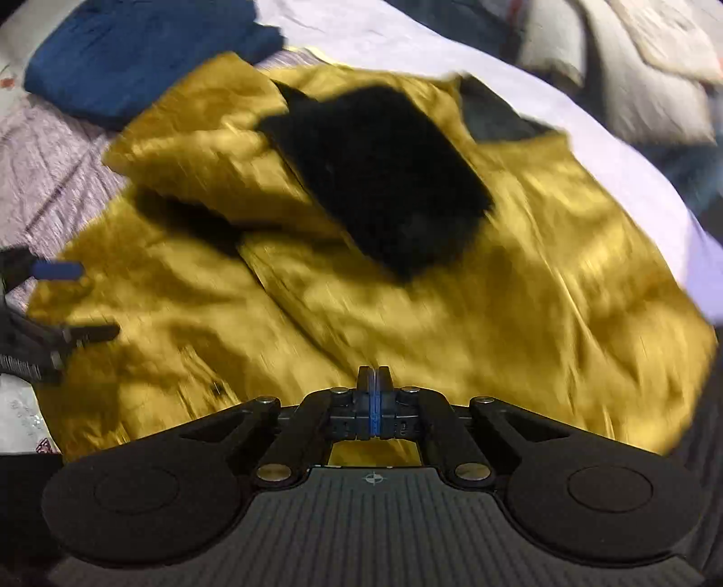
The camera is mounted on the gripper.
### Give me the range from the camera to point (243, 239).
0.238 metres

### Give me the range from the camera to point (518, 118).
0.298 metres

### Give me the range from the camera to point (145, 258).
0.244 metres

### Give me the range from the camera to point (374, 11).
0.436 metres

### Give me the range from the camera to point (545, 40).
0.426 metres

### Give me the range from the camera to point (247, 412).
0.080 metres

